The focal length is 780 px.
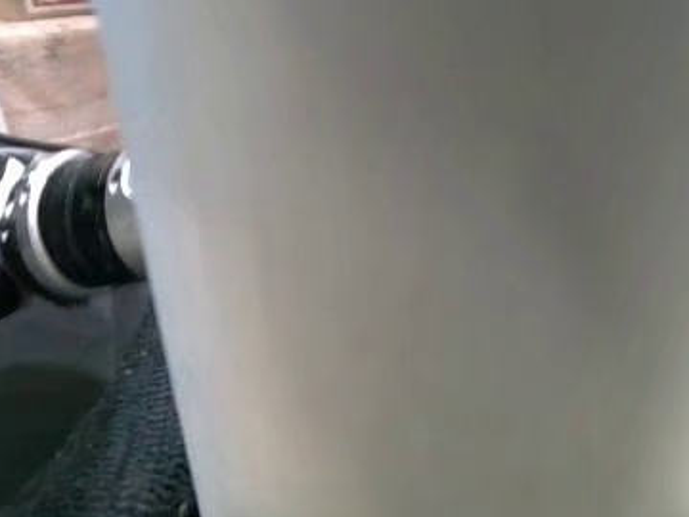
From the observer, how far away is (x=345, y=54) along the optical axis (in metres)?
0.041

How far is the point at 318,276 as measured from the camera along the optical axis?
0.049 m

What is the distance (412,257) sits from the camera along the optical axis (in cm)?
4.7

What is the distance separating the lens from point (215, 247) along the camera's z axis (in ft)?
0.171

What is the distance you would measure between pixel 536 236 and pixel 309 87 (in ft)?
0.052

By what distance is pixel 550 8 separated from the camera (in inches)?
1.51

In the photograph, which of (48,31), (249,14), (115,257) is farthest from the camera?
(48,31)

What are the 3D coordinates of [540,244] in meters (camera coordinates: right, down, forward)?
(0.011, -0.001, 0.046)

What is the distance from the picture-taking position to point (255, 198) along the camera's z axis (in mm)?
48

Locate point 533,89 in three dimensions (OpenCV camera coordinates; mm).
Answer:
(10, -9, 41)

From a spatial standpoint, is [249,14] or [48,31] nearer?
[249,14]

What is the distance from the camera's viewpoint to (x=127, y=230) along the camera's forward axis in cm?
29.9

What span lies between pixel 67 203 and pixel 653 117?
0.288 m

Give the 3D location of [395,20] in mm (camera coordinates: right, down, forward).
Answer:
(3, -12, 40)

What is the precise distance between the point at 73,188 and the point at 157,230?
0.262 metres

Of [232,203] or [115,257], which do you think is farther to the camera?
[115,257]

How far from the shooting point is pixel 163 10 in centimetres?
4.4

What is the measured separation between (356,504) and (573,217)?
0.097ft

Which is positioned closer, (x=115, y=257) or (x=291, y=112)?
(x=291, y=112)

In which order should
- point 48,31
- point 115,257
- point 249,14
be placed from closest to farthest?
1. point 249,14
2. point 115,257
3. point 48,31

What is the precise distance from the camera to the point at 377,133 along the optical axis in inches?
1.69

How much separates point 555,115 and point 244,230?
0.067 ft

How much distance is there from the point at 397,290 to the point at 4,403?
1.244 ft
